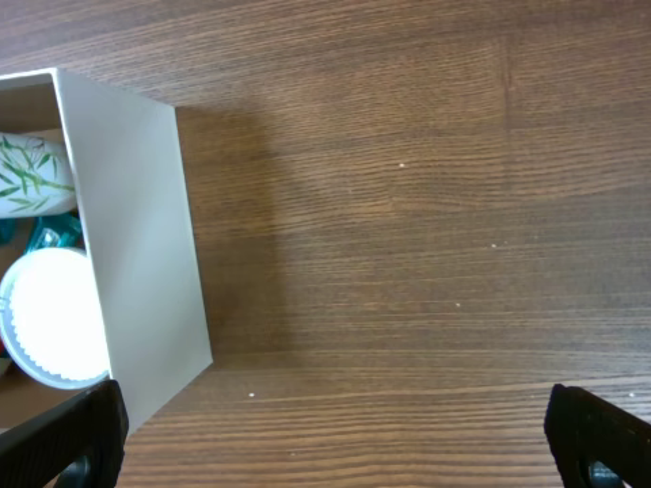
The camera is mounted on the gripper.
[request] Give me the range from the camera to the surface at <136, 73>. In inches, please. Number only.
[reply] 12.2
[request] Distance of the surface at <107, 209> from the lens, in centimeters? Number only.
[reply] 23.0
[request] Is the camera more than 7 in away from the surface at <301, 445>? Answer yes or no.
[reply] Yes.
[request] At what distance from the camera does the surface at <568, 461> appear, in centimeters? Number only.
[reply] 8.5
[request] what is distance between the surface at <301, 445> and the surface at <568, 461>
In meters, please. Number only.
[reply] 0.266
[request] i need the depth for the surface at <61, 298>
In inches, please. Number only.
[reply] 9.8
